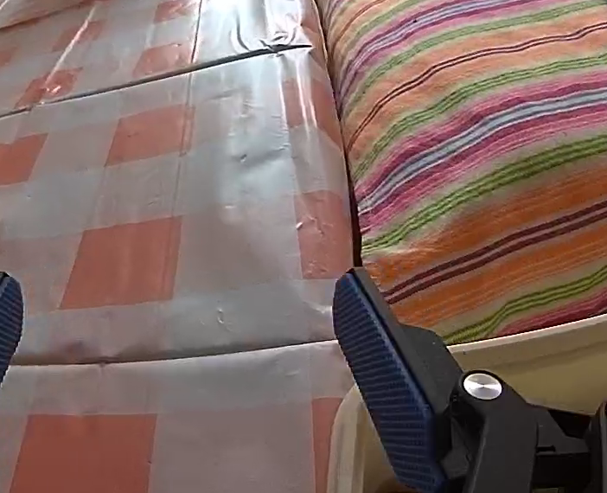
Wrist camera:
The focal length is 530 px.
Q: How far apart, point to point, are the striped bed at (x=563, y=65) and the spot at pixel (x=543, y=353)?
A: roughly 19.2 centimetres
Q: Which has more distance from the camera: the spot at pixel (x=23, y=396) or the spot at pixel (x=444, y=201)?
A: the spot at pixel (x=444, y=201)
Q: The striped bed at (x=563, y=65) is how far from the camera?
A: roughly 28.5 centimetres
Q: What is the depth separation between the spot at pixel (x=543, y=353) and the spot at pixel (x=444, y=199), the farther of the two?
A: roughly 8.0 centimetres
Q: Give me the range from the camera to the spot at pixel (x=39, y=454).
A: roughly 17.9 centimetres
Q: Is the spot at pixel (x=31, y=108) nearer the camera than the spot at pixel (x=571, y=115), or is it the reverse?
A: the spot at pixel (x=571, y=115)
